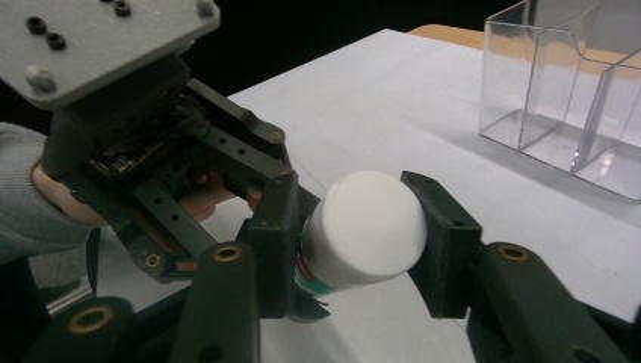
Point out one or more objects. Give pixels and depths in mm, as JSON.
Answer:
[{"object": "white cap", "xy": [368, 227], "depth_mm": 78}]

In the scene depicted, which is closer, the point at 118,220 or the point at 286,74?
the point at 118,220

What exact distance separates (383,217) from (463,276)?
0.073 ft

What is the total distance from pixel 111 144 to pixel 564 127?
0.873ft

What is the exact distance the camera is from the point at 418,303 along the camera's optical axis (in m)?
0.192

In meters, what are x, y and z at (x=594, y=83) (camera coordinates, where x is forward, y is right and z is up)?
(0.191, 0.161, 0.057)

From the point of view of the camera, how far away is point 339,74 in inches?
18.61

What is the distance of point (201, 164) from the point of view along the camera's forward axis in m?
0.161

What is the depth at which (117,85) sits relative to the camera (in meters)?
0.120

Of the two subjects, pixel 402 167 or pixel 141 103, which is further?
pixel 402 167

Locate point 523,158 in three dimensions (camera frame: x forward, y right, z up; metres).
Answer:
(0.262, 0.164, 0.018)

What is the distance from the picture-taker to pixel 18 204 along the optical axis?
0.190 m

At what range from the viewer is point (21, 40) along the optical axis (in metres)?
0.093

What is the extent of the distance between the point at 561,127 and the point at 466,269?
0.207 meters

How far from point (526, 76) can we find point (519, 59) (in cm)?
1.3

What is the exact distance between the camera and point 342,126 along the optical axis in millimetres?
365

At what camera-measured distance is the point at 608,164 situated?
21.0 cm

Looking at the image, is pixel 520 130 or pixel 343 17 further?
pixel 343 17
